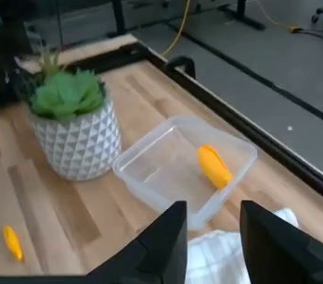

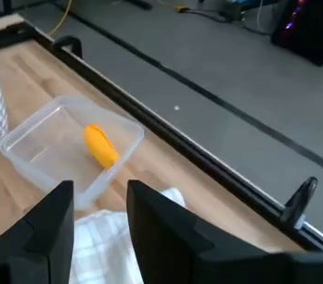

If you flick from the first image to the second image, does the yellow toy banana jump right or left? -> left
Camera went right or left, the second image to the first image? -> left
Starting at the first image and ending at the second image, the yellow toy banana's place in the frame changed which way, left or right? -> left
